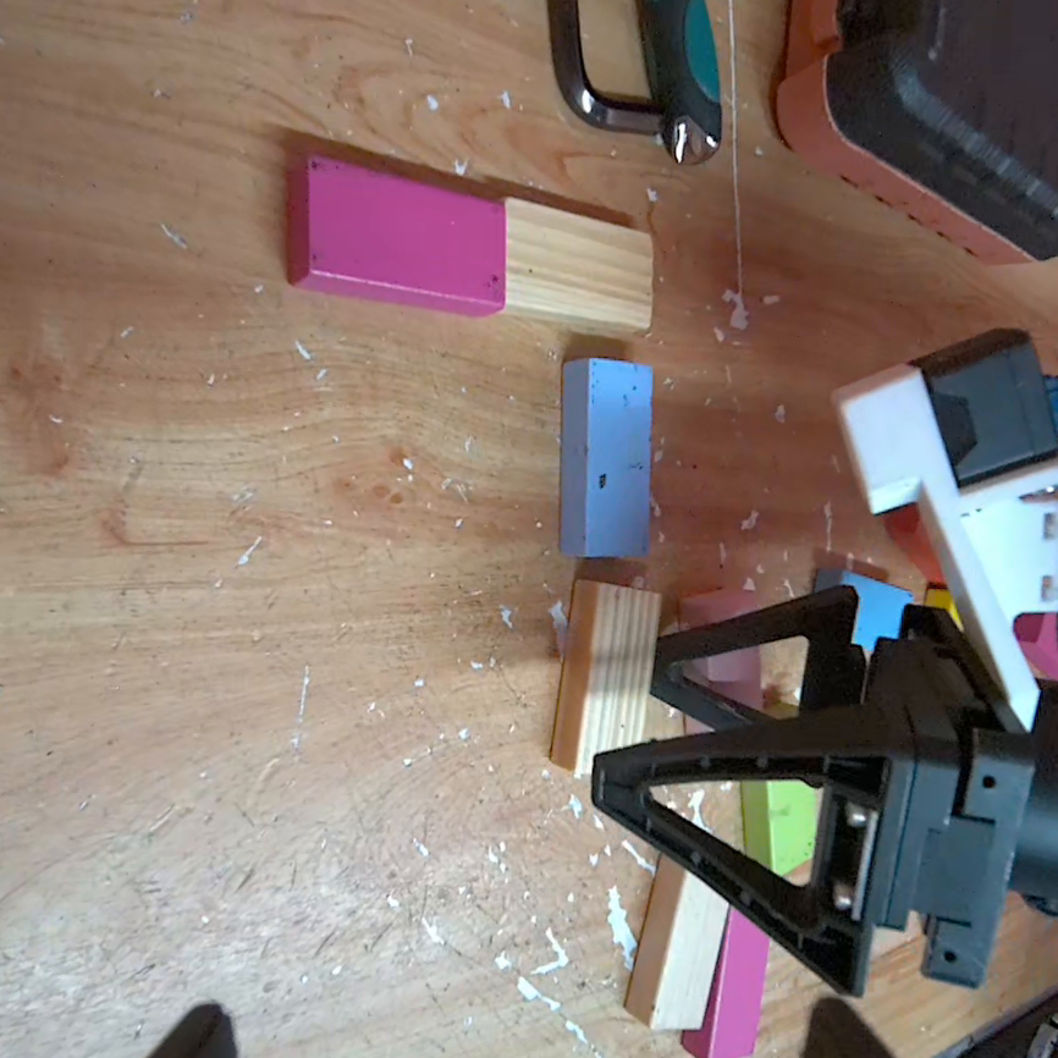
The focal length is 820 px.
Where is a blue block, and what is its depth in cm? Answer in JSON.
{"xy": [609, 459], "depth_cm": 26.8}
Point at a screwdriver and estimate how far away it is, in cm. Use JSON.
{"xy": [677, 20], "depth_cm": 26.7}
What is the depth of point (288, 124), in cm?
21.3
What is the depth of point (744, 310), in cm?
32.0
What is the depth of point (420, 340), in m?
0.242
